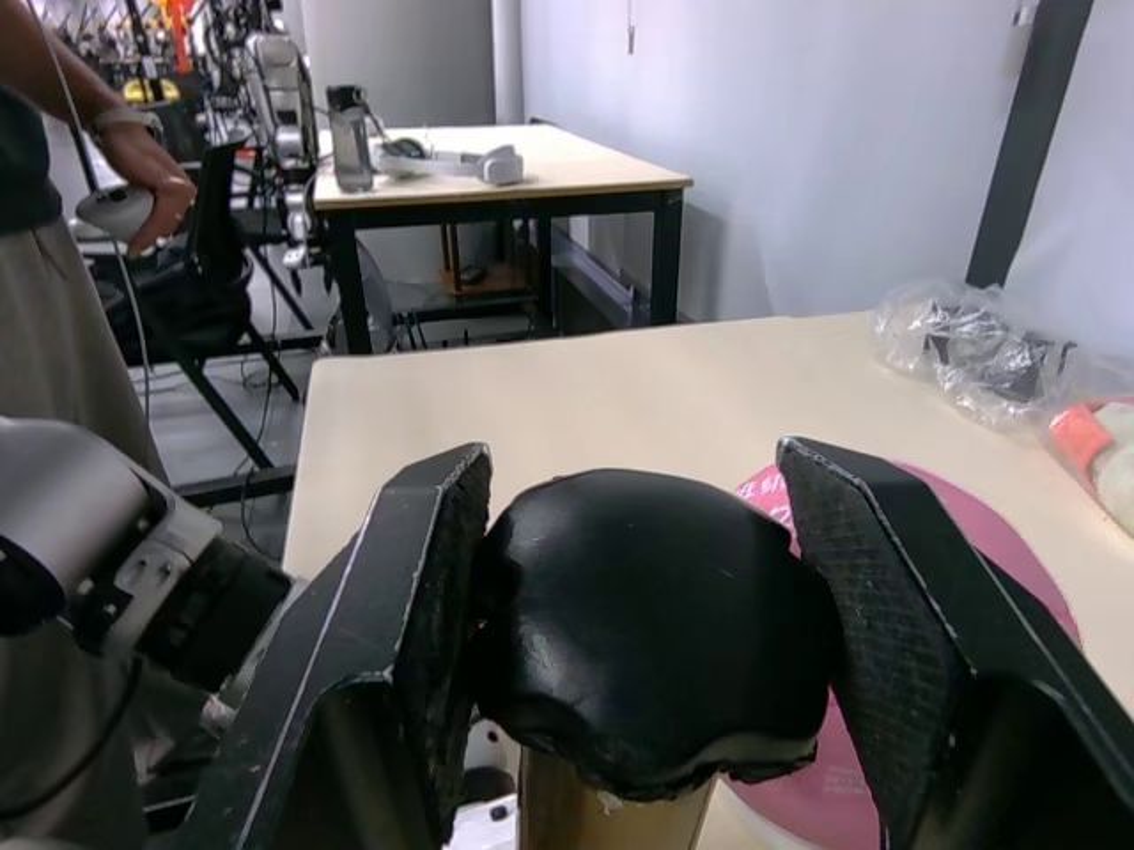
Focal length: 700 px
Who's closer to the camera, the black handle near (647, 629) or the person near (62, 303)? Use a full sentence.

Of the black handle near (647, 629) and the person near (62, 303), the one in front from the camera's view is the black handle.

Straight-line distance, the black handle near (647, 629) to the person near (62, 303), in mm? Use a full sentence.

A string stretched from the black handle near (647, 629) to the person near (62, 303) would measure 895 mm.

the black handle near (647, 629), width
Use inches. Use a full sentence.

The width across the black handle near (647, 629) works out to 1.6 in.

